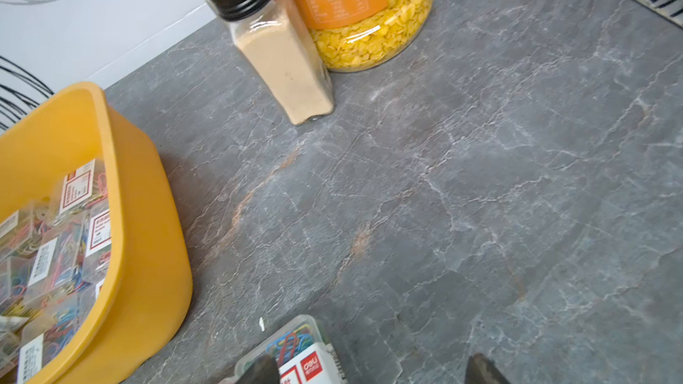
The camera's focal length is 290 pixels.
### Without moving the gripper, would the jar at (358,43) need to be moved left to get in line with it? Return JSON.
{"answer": false}

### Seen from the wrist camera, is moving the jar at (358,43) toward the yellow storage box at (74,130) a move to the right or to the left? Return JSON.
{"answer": "left"}

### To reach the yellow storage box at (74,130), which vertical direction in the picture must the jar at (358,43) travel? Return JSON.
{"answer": "down"}

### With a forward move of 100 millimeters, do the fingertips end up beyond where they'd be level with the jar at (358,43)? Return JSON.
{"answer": false}

